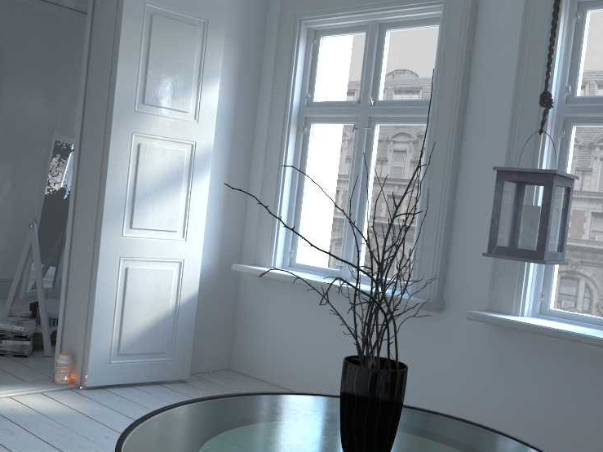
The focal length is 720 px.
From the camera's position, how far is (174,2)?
4229mm

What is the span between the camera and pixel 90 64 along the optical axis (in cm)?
425

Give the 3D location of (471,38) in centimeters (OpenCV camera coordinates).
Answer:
(90, -99, 383)

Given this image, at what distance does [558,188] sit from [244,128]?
2.77 metres

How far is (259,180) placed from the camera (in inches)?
192

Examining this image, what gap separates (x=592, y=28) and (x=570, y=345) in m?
1.53

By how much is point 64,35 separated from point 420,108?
4.40 m

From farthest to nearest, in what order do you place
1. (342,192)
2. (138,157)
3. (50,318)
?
(50,318), (342,192), (138,157)

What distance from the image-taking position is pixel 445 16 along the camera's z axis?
12.8 feet

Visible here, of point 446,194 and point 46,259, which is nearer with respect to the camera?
point 446,194

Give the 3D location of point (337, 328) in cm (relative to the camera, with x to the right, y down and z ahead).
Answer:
(22, 62, 437)

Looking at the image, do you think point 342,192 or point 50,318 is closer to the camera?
point 342,192

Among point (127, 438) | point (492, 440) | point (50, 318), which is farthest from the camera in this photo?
point (50, 318)

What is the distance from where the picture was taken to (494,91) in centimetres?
375

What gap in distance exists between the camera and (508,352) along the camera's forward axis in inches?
143

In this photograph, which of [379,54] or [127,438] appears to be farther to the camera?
[379,54]

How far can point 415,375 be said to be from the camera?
3.98m

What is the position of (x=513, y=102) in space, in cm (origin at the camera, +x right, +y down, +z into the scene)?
(106, -62, 361)

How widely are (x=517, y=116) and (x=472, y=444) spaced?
6.28 ft

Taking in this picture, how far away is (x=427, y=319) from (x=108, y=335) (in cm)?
182

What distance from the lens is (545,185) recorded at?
7.96ft

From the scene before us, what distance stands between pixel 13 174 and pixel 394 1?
4.31 meters

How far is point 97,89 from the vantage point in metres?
4.18
